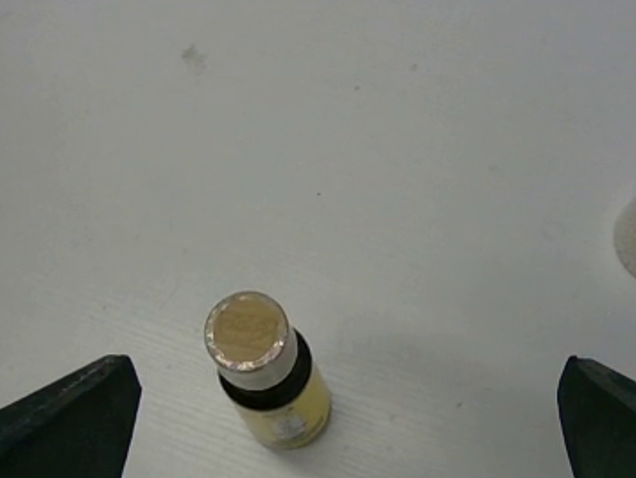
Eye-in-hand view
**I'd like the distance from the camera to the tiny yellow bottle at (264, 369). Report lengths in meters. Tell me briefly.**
0.228 m from the camera.

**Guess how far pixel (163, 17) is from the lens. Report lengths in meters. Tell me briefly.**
0.469 m or so.

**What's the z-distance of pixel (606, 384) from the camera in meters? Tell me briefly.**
Roughly 0.119 m from the viewpoint.

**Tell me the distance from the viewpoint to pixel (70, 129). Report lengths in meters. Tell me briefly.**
0.439 m or so.

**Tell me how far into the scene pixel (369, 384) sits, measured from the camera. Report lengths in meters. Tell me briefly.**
It's roughly 0.368 m from the lens.

